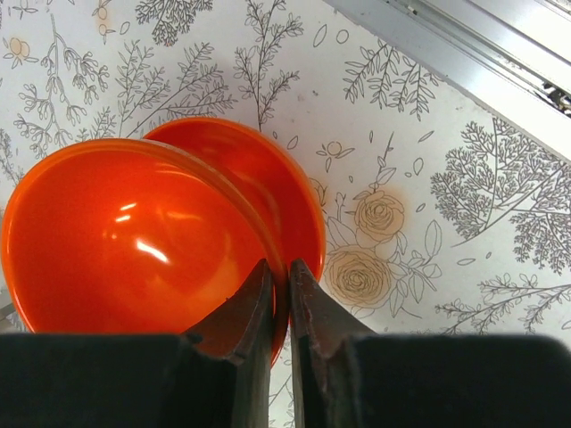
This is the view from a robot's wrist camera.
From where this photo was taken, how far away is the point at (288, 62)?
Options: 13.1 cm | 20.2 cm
20.2 cm
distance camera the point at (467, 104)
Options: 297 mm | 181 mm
181 mm
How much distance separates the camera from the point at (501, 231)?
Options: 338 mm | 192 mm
192 mm
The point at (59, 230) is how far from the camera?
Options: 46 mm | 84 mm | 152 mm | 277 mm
152 mm
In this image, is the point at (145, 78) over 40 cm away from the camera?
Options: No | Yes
No
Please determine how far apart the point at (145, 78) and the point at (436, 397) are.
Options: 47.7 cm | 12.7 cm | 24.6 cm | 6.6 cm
24.6 cm
